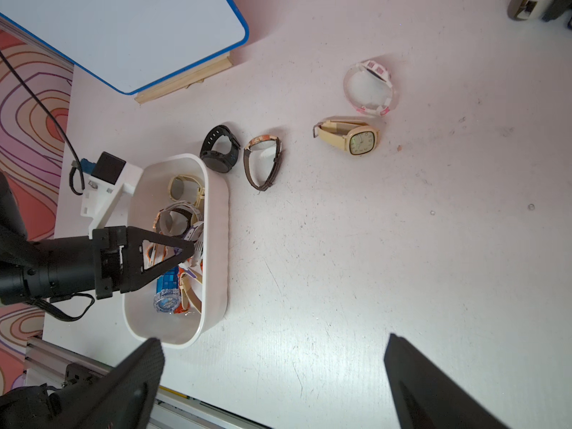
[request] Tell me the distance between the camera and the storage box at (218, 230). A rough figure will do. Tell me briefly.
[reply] Roughly 345 millimeters from the viewpoint.
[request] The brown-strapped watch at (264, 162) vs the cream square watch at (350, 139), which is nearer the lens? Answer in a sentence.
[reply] The nearer one is the cream square watch.
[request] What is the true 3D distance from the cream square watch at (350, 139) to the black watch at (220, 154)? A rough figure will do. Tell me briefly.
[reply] Close to 187 millimeters.
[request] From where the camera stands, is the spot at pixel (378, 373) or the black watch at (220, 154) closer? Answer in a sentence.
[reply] The spot at pixel (378, 373) is in front.
